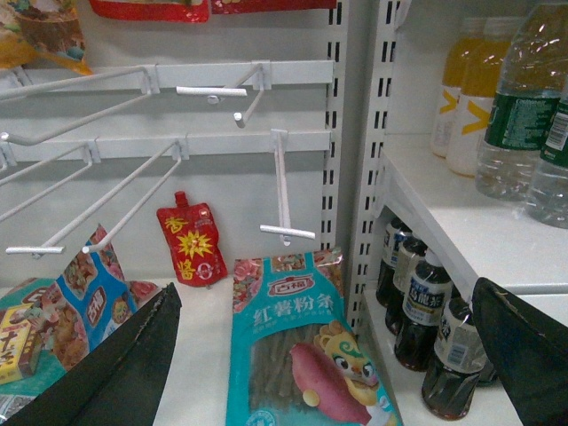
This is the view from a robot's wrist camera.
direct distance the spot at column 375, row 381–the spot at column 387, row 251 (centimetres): 25
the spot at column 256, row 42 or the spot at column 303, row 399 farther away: spot at column 256, row 42
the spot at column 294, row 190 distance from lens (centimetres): 61
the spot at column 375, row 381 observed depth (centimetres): 44
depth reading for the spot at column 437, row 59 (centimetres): 50
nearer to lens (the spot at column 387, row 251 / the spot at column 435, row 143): spot at column 435, row 143
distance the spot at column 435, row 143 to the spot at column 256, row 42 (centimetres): 29
